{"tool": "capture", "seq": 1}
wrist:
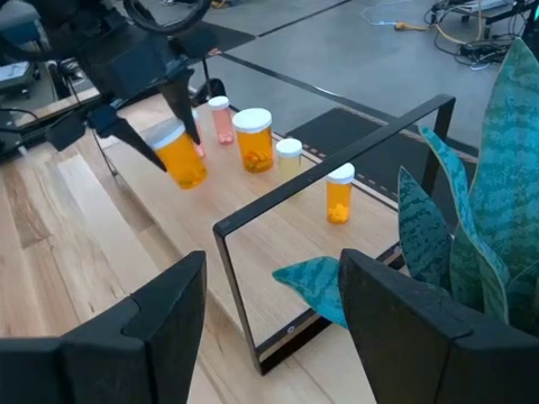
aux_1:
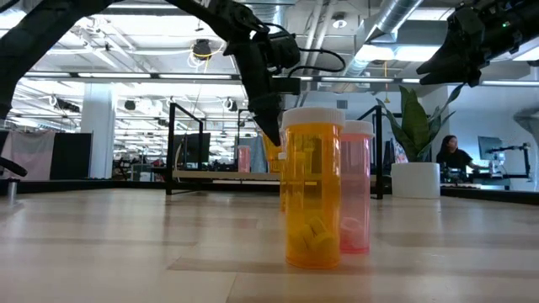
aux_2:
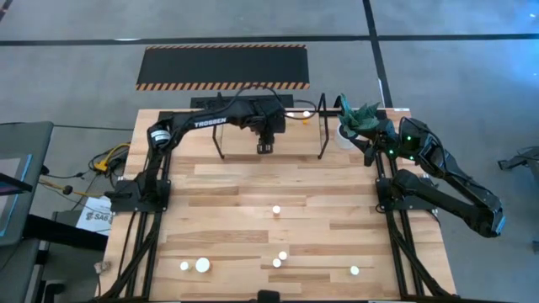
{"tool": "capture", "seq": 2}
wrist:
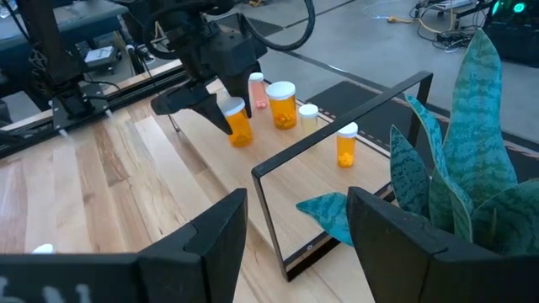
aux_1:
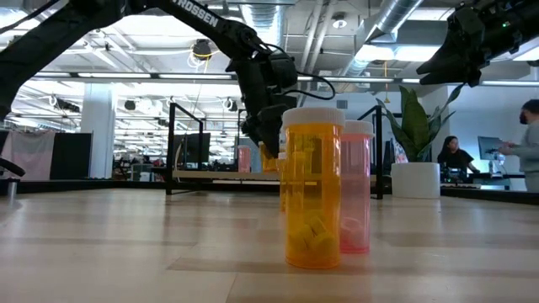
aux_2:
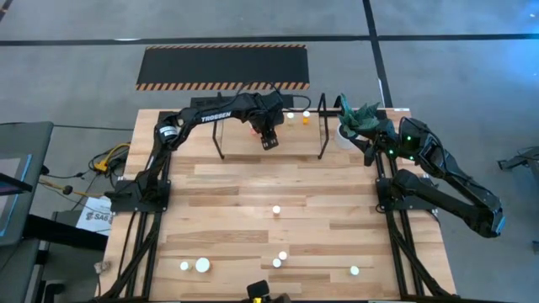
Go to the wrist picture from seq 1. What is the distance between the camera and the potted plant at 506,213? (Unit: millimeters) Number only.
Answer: 201
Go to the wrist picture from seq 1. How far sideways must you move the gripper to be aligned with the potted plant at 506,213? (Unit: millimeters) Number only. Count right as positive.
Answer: 137
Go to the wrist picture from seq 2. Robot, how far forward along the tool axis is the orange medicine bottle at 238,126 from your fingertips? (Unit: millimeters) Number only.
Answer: 304
